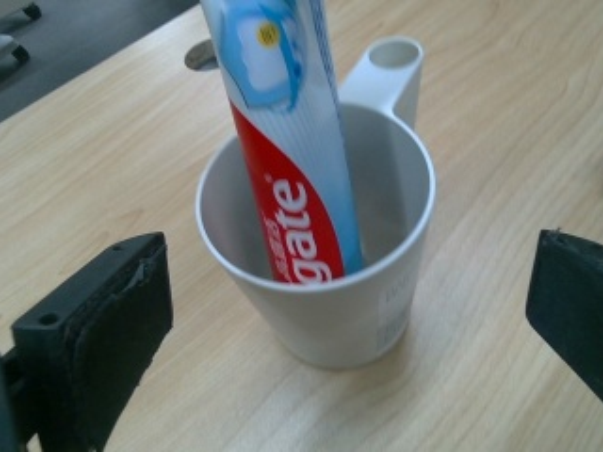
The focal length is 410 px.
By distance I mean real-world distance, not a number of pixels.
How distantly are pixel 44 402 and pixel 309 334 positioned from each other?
3.81 inches

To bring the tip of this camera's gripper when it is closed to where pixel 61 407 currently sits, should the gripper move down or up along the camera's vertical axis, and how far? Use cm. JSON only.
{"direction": "down", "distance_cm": 2.0}

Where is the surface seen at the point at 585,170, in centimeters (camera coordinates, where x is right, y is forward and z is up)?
(16.2, 23.0, 3.2)

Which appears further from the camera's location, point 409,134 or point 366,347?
point 366,347

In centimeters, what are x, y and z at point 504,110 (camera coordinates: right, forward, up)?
(13.3, 26.5, 7.6)

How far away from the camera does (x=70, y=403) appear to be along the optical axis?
0.061 meters

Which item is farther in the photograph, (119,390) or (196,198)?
(196,198)

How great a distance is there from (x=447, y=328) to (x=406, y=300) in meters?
0.051

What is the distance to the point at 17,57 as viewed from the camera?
171.3cm

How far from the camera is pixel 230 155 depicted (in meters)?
0.146

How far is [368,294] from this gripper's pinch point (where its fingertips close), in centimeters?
1.8

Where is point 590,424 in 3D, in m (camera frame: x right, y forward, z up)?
(0.117, 0.163, -0.081)

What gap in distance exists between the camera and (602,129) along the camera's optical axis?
24.4cm

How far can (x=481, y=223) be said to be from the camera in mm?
222

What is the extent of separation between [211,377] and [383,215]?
0.372ft

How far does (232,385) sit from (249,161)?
0.123 m

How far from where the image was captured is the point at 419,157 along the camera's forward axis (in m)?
0.128

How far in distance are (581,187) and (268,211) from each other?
19.3cm

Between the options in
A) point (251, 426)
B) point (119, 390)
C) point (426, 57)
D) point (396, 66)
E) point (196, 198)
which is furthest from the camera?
point (426, 57)

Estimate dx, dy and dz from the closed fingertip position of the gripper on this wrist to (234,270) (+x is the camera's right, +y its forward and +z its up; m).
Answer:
(-0.030, 0.004, -0.005)

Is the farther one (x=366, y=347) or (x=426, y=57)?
(x=426, y=57)

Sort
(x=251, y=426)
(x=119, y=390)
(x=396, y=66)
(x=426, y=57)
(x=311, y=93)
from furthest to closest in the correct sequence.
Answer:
(x=426, y=57), (x=251, y=426), (x=396, y=66), (x=311, y=93), (x=119, y=390)

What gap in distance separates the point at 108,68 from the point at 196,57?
0.279 ft

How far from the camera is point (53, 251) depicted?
0.852 feet

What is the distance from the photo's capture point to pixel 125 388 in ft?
0.248

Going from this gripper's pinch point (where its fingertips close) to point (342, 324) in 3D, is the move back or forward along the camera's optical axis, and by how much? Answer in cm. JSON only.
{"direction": "forward", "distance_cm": 2.4}

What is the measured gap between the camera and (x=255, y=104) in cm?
10.6
